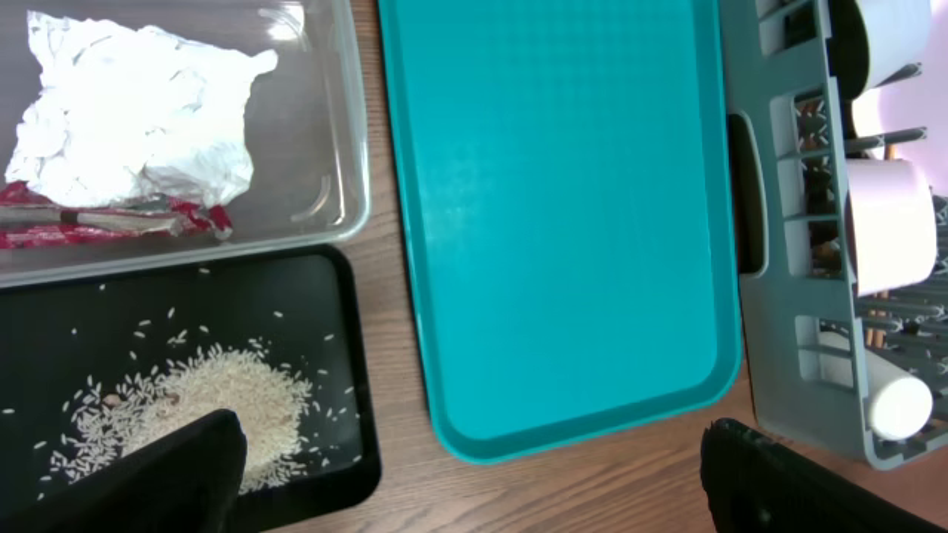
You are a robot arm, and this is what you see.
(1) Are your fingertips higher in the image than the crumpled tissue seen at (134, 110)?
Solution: No.
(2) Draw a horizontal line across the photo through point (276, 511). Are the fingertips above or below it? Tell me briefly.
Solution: In the photo, the fingertips are above point (276, 511).
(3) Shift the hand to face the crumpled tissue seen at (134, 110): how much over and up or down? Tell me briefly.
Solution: The move is 20.2 cm left and 3.2 cm up.
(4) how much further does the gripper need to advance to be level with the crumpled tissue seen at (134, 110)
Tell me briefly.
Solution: About 22.3 cm, forward only.
